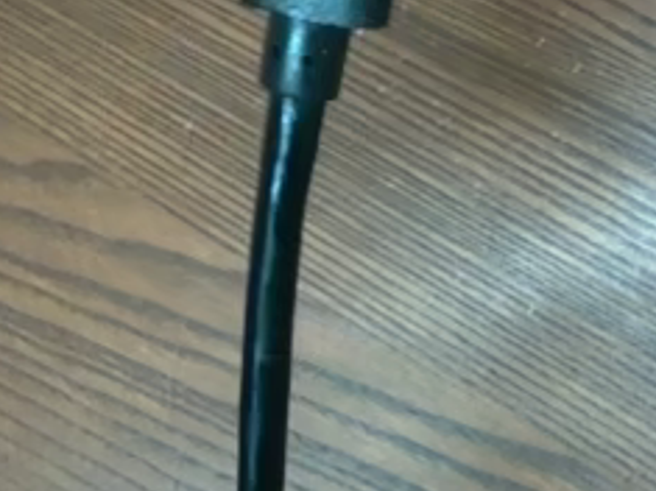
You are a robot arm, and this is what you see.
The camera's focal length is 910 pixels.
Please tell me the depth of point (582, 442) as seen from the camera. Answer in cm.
25 cm
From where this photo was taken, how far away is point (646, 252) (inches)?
10 in
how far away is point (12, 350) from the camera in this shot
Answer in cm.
30 cm
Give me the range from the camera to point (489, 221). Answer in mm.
266 mm
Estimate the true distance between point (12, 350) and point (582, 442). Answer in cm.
18 cm
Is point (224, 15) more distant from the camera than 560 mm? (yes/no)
no
